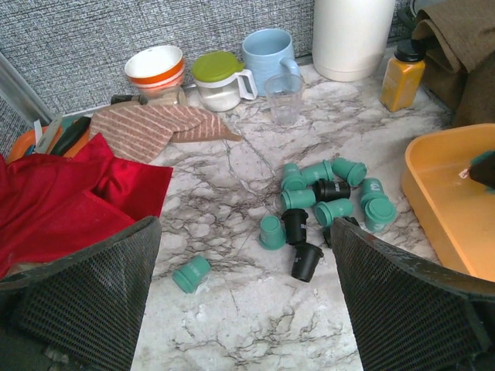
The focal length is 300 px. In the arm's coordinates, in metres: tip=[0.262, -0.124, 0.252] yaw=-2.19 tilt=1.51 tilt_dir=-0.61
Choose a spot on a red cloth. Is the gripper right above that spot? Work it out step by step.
Red cloth: pixel (63, 204)
Spot straight below the gripper: (269, 328)
Error right in the image ≈ -0.295 m
Error up in the image ≈ 0.169 m
Image right, in the arm's axes = (cos(yaw), sin(yaw)) = (cos(-2.19), sin(-2.19)) = (-0.580, -0.814)
Image up, in the arm's axes = (-sin(yaw), cos(yaw)) = (0.814, -0.580)
Move = error right * image right + error up * image up = -0.295 * (-0.580, -0.814) + 0.169 * (0.814, -0.580) = (0.309, 0.142) m
Target = tip + move = (0.262, -0.124) + (0.309, 0.142) = (0.571, 0.018) m
Length of the move = sqrt(0.309^2 + 0.142^2) = 0.340 m
Lined up (within 0.02 m)? 0.340 >= 0.02, so no
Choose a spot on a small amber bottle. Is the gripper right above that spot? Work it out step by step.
Small amber bottle: pixel (406, 66)
Spot straight below the gripper: (269, 328)
Error right in the image ≈ 0.229 m
Error up in the image ≈ 0.340 m
Image right, in the arm's axes = (cos(yaw), sin(yaw)) = (cos(-2.19), sin(-2.19)) = (-0.580, -0.814)
Image up, in the arm's axes = (-sin(yaw), cos(yaw)) = (0.814, -0.580)
Move = error right * image right + error up * image up = 0.229 * (-0.580, -0.814) + 0.340 * (0.814, -0.580) = (0.144, -0.384) m
Target = tip + move = (0.262, -0.124) + (0.144, -0.384) = (0.406, -0.508) m
Length of the move = sqrt(0.144^2 + (-0.384)^2) = 0.410 m
Lined up (within 0.02 m)? 0.410 >= 0.02, so no
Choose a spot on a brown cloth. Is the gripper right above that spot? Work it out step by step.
Brown cloth: pixel (136, 131)
Spot straight below the gripper: (269, 328)
Error right in the image ≈ -0.212 m
Error up in the image ≈ 0.312 m
Image right, in the arm's axes = (cos(yaw), sin(yaw)) = (cos(-2.19), sin(-2.19)) = (-0.580, -0.814)
Image up, in the arm's axes = (-sin(yaw), cos(yaw)) = (0.814, -0.580)
Move = error right * image right + error up * image up = -0.212 * (-0.580, -0.814) + 0.312 * (0.814, -0.580) = (0.377, -0.008) m
Target = tip + move = (0.262, -0.124) + (0.377, -0.008) = (0.639, -0.132) m
Length of the move = sqrt(0.377^2 + (-0.008)^2) = 0.377 m
Lined up (within 0.02 m)? 0.377 >= 0.02, so no
